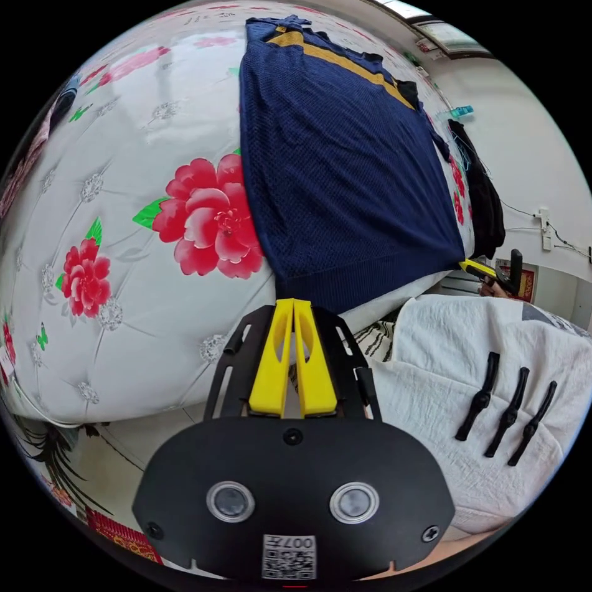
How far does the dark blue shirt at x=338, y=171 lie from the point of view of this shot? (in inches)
about 7.7 inches
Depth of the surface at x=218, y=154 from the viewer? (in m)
about 0.140 metres
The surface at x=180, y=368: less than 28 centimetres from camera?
yes
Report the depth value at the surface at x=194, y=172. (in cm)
about 13.6 centimetres
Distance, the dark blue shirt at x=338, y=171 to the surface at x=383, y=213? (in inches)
about 3.7 inches
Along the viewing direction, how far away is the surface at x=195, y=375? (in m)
about 0.160 metres
